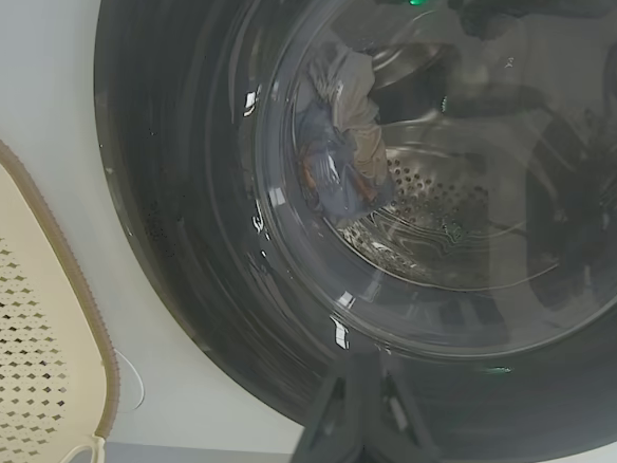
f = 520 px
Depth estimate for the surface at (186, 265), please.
The depth is 396 millimetres.
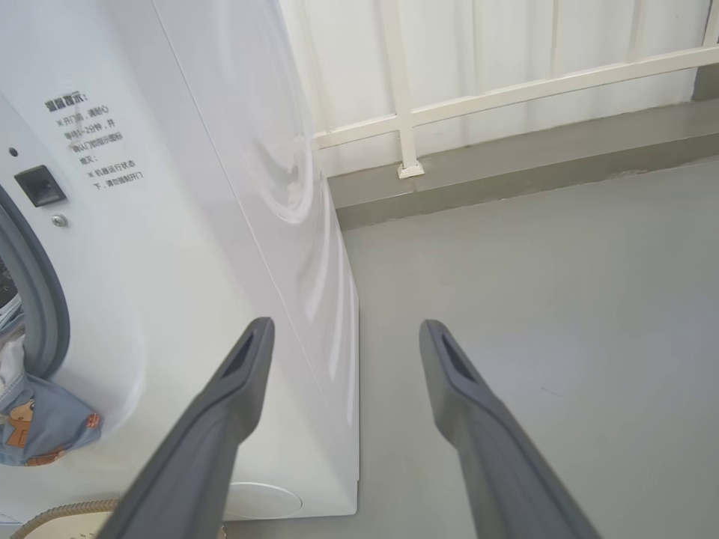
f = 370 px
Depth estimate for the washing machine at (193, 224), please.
The depth is 197 millimetres.
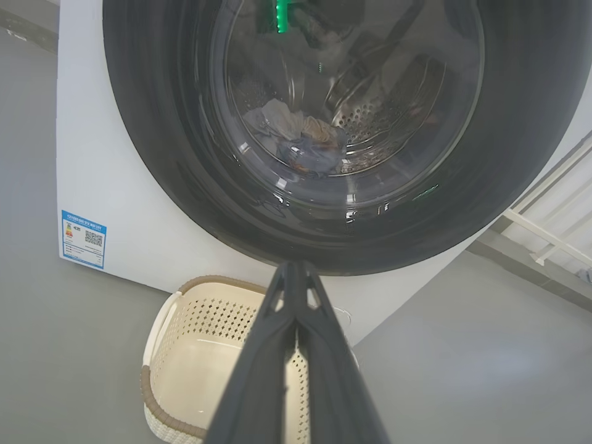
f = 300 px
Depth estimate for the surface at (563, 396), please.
The depth is 861 millimetres.
